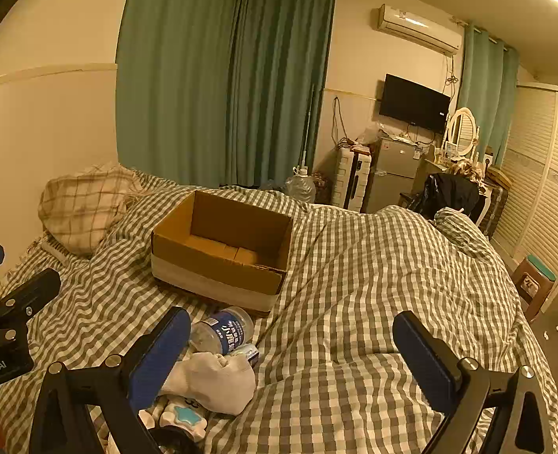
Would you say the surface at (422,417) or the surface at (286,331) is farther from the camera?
The surface at (286,331).
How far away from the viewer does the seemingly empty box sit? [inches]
About 20.6 in.
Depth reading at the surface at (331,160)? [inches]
About 92.3 in.
